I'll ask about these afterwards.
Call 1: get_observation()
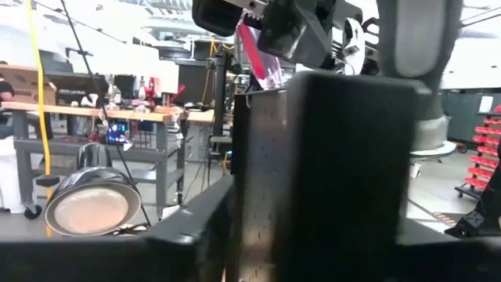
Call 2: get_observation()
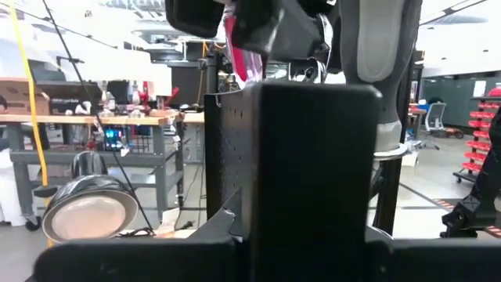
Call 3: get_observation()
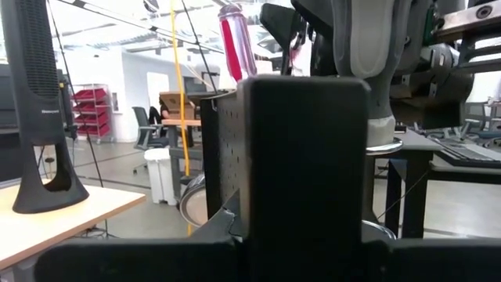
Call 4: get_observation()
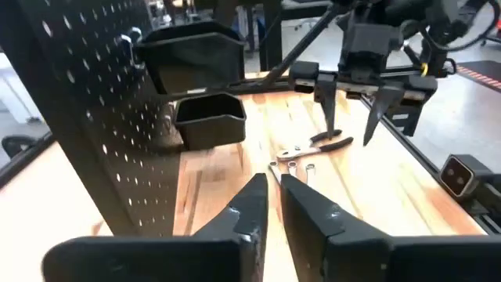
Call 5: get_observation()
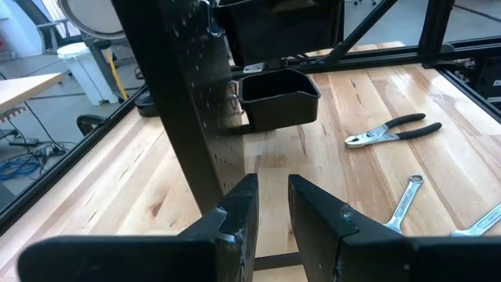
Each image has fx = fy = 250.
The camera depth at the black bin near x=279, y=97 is 0.33 m.
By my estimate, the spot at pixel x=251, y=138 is 0.44 m from the camera.
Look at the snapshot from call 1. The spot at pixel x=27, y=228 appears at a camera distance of 2.01 m.
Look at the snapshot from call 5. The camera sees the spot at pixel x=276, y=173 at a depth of 0.36 m.
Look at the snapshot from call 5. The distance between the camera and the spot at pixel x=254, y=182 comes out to 0.10 m.
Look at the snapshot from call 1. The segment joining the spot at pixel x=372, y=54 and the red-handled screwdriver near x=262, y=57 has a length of 0.11 m.
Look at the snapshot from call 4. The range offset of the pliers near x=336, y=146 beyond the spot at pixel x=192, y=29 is 0.14 m.
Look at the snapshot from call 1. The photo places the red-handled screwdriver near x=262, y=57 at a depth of 0.22 m.
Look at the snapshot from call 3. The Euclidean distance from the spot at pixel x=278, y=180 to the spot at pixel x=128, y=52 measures 4.80 m.
